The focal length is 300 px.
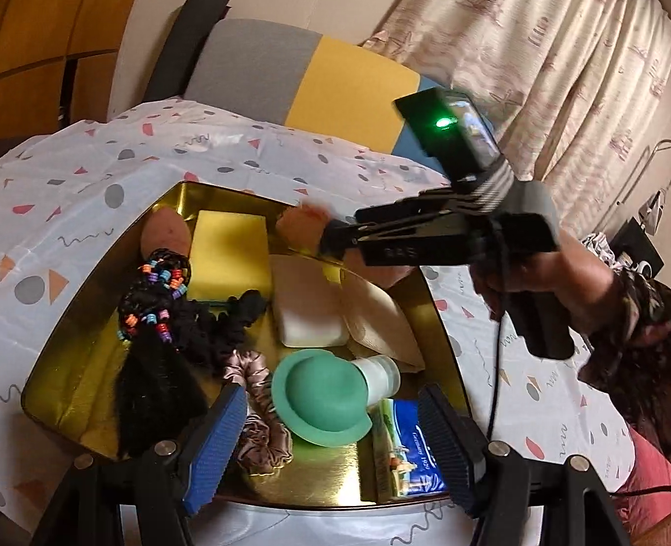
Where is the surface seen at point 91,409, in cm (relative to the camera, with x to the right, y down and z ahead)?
(-15.2, 7.9, 12.8)

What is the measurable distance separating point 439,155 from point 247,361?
0.17 m

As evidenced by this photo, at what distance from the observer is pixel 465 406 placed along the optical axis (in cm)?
19.0

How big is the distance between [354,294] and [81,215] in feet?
1.01

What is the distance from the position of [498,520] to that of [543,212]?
0.481 ft

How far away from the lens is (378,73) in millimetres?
870

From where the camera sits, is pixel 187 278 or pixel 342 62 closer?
pixel 187 278

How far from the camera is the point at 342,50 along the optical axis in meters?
0.82

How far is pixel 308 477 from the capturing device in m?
0.16

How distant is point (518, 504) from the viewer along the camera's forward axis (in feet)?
0.15

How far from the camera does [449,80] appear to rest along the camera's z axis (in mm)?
956

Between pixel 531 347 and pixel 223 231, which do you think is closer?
pixel 531 347

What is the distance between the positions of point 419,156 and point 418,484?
1053 millimetres

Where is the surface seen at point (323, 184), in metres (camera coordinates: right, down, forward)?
(-0.023, -0.174, 0.576)

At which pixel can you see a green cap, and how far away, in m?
(318, 395), 0.173 m

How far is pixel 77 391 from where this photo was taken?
13.0 cm

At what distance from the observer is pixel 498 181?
0.475 feet

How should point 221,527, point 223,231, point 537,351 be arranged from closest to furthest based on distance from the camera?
point 221,527 < point 537,351 < point 223,231

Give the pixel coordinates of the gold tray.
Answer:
(67, 369)
